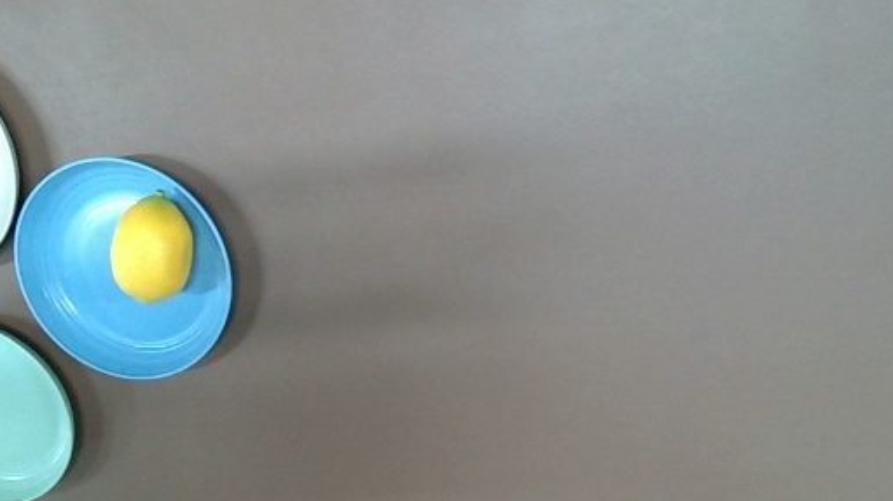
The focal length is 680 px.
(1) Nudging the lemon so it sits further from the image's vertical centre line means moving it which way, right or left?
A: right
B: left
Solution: B
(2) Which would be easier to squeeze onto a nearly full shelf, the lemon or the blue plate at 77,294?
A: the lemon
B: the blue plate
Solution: A
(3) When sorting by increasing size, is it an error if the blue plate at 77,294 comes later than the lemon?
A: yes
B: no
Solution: B
